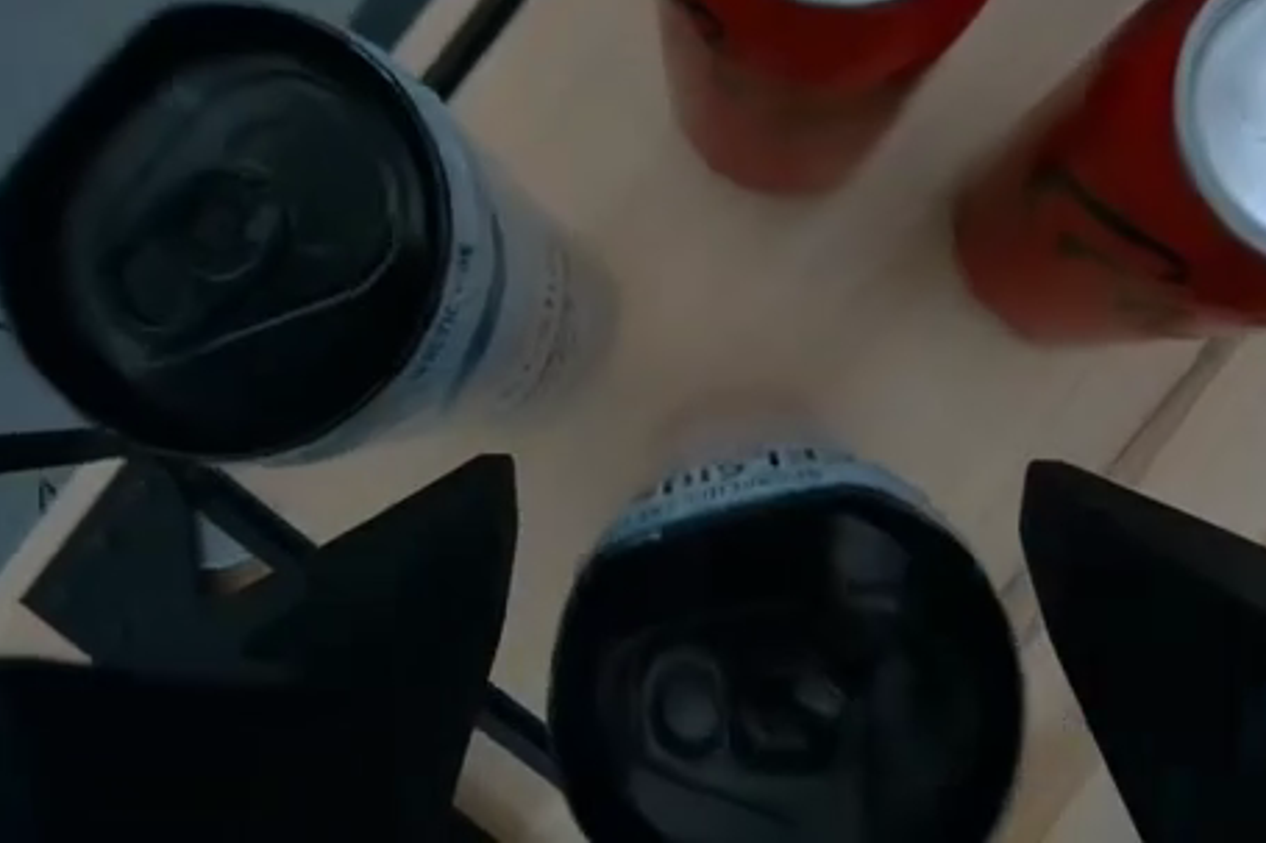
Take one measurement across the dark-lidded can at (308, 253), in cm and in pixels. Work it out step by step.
Physical size ≈ 5.2 cm
Endpoints: (127, 435), (448, 114)
Size in pixels = √((448 - 127)² + (435 - 114)²) = 454 px
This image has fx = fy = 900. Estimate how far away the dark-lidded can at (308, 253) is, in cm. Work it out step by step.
Depth = focal length · physical size / size in pixels = 900 · 5.2 / 454 = 10.3 cm
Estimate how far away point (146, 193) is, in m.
0.103
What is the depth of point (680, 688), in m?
0.103
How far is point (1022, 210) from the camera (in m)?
0.196
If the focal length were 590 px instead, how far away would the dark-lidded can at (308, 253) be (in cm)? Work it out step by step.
Depth = focal length · physical size / size in pixels = 590 · 5.2 / 454 = 6.8 cm
